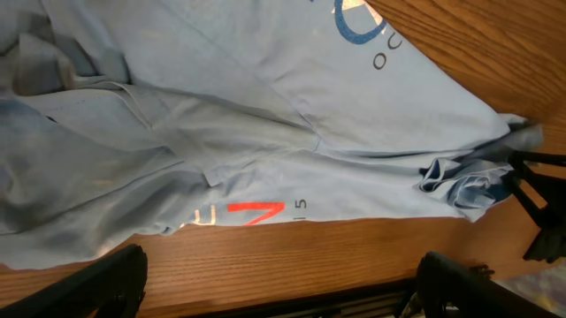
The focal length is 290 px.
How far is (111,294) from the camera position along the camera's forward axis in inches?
3.07

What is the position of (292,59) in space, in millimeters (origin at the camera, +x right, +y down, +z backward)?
(6, -76, -216)

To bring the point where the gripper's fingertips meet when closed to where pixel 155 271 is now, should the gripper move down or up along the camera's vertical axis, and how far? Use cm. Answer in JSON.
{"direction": "down", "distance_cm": 7.1}

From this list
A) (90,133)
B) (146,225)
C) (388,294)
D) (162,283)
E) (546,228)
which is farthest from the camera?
(388,294)

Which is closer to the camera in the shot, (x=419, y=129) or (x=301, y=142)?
(x=301, y=142)

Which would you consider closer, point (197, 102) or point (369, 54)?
point (197, 102)

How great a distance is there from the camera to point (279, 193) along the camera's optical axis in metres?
0.28

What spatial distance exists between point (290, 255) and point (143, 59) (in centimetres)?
24.9

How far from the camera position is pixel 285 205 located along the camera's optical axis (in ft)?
0.93

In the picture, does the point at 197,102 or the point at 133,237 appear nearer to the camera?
the point at 197,102

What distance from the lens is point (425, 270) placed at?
91 millimetres

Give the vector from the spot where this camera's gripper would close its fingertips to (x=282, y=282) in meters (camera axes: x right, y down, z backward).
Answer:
(-0.001, 0.114, -0.251)

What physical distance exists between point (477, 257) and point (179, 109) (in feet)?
1.97

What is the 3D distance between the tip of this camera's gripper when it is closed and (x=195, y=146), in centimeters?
13.7

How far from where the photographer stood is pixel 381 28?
0.24 meters

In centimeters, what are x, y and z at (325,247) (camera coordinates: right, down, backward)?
(4.9, 10.7, -34.8)

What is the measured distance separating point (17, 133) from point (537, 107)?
55.1cm

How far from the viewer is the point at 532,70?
34.8cm

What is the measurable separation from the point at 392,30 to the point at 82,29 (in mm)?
225

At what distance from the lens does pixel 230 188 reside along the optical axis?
0.25m

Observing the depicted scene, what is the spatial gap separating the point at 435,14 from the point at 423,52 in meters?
0.03

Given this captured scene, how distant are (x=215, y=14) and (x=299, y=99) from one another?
0.283ft

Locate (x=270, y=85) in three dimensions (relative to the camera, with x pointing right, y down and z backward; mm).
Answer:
(-11, -56, -216)

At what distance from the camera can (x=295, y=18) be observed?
8.05 inches

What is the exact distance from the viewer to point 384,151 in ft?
0.95

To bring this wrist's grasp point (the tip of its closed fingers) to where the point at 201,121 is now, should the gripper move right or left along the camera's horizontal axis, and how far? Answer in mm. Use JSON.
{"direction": "left", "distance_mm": 57}

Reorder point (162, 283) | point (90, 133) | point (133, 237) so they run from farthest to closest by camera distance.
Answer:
point (162, 283), point (133, 237), point (90, 133)
